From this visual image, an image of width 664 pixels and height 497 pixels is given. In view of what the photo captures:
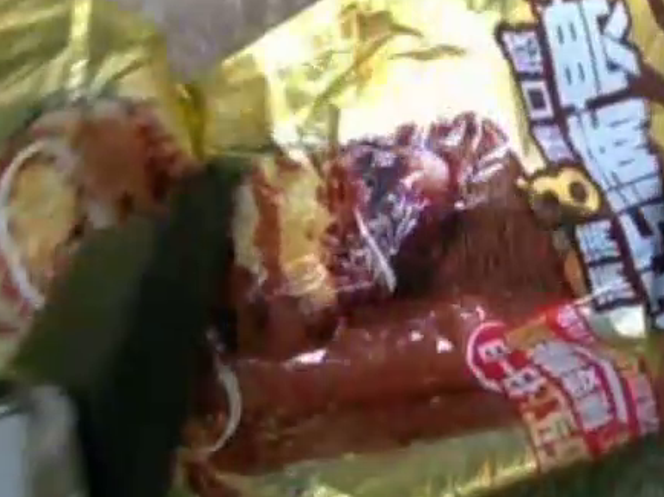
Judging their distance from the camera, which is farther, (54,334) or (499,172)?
(499,172)

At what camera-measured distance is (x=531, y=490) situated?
0.12 m

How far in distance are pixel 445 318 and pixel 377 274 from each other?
1.2 centimetres

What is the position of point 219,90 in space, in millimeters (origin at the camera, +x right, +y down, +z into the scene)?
(-19, -20, 126)

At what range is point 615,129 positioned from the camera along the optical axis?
4.64 inches

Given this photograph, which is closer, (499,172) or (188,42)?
(499,172)

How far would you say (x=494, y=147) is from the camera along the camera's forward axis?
117 millimetres

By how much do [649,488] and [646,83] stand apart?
4.9 centimetres

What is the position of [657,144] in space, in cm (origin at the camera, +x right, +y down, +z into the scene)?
(5.3, -1.3, 11.8)

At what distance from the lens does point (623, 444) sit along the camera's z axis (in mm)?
115

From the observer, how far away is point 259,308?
117 mm

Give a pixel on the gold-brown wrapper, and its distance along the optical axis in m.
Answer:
[389, 280], 0.115 m

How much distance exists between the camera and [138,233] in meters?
0.10

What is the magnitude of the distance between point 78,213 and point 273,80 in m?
0.04

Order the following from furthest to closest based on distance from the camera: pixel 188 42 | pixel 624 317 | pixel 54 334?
1. pixel 188 42
2. pixel 624 317
3. pixel 54 334

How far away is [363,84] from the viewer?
121 millimetres

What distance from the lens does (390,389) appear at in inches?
4.43
